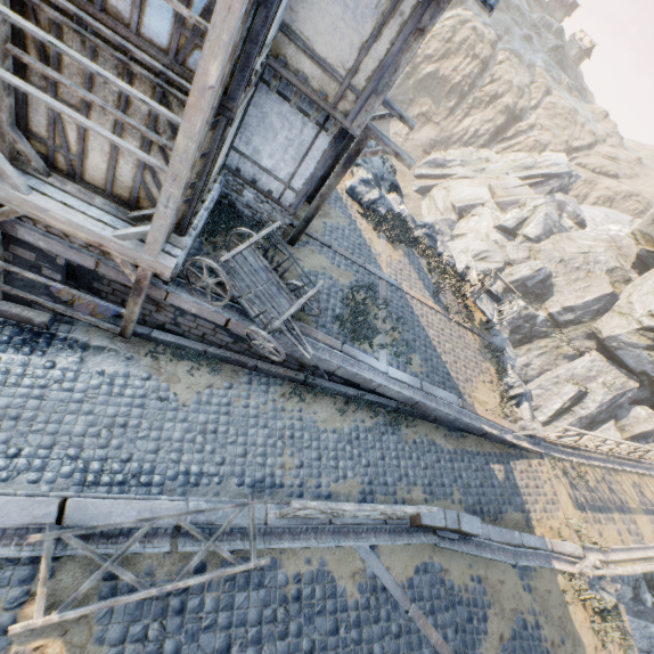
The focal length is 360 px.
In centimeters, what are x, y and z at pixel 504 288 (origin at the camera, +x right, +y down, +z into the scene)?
(1600, -338, 3232)

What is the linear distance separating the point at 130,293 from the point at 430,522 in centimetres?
874

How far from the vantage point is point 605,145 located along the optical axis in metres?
58.9

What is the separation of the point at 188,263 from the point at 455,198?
38121 millimetres

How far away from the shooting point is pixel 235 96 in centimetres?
577

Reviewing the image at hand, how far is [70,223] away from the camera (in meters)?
6.80

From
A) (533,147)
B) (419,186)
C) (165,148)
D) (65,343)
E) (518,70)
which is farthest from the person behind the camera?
(518,70)

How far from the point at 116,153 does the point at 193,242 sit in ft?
7.18

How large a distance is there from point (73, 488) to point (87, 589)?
3062mm

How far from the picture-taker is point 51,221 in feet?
22.4

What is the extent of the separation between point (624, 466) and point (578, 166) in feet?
159

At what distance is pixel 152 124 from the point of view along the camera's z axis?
6245 millimetres

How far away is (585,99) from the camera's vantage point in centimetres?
6813

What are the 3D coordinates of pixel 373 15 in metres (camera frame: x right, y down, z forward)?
(0.84, -5.57, 6.68)

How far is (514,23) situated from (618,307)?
208ft

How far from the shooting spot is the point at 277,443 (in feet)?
31.4

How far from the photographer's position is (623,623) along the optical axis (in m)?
10.6

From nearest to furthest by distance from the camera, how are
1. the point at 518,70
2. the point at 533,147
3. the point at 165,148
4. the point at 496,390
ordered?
1. the point at 165,148
2. the point at 496,390
3. the point at 533,147
4. the point at 518,70

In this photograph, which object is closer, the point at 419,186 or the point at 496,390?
the point at 496,390

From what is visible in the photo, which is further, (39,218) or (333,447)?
(333,447)

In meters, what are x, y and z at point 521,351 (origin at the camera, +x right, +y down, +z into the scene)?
(16.69, 2.15, 30.53)

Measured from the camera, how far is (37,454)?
25.0 ft

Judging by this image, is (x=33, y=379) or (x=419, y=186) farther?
(x=419, y=186)
